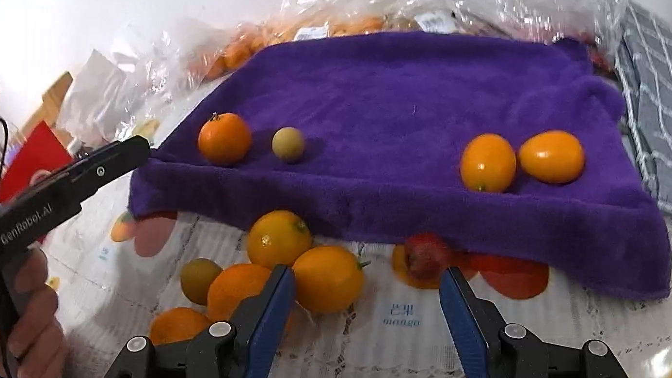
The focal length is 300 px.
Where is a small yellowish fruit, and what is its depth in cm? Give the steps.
Pixel: (288, 144)
Endpoints: (288, 127), (288, 162)
Apparent span = 162 - 127 = 35 px
Physical span: about 2.4 cm
Depth = focal length * physical span / apparent span = 300 * 2.4 / 35 = 20.6 cm
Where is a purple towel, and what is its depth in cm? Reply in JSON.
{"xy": [410, 84], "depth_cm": 25.8}
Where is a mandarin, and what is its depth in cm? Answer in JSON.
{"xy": [225, 137], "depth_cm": 20.0}
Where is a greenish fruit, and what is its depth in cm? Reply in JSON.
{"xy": [201, 279], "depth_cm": 13.5}
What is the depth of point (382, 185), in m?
0.136
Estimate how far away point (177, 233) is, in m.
0.187
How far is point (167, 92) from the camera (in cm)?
32.5
